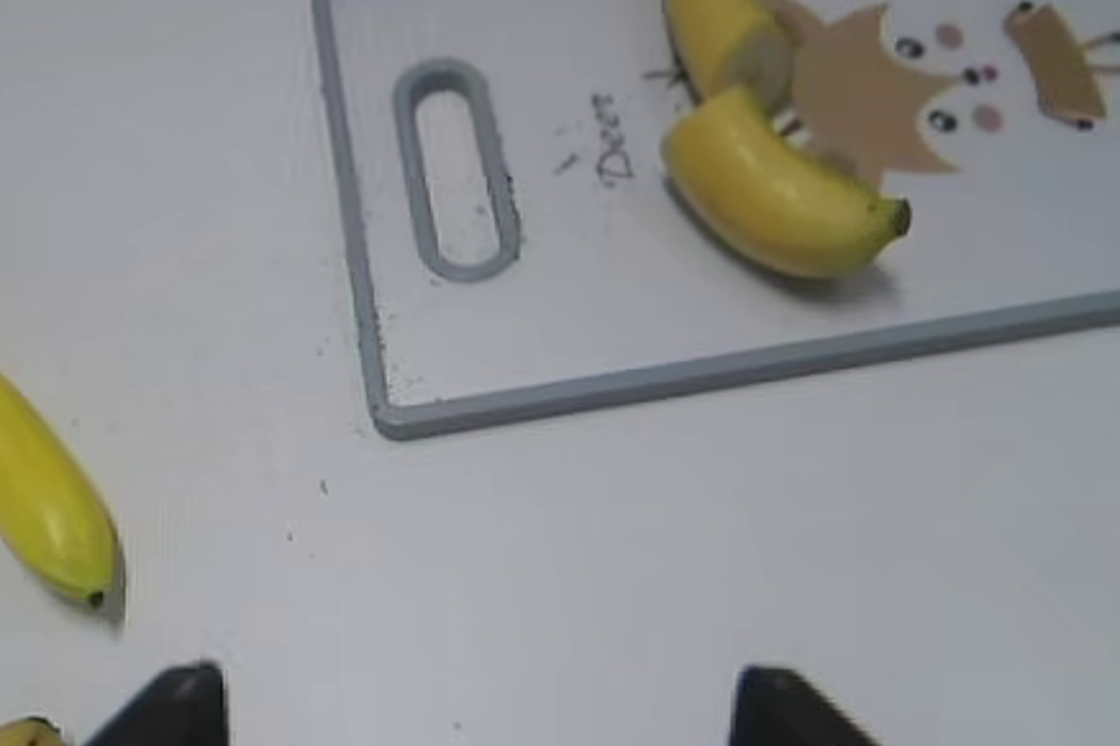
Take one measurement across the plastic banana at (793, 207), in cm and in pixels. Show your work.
Actual size ≈ 8.3 cm
Opposite edges: (678, 125), (870, 261)
Apparent size = √((870 − 678)² + (261 − 125)²) = 235 px
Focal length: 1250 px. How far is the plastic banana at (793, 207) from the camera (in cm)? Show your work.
Depth = focal length × actual size ÷ apparent size = 1250 × 8.3 ÷ 235 = 44.1 cm
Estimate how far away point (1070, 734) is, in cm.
38.4
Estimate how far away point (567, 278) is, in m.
0.469
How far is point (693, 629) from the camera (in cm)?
40.9
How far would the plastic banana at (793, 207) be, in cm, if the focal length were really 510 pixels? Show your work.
Depth = focal length × actual size ÷ apparent size = 510 × 8.3 ÷ 235 = 18.0 cm
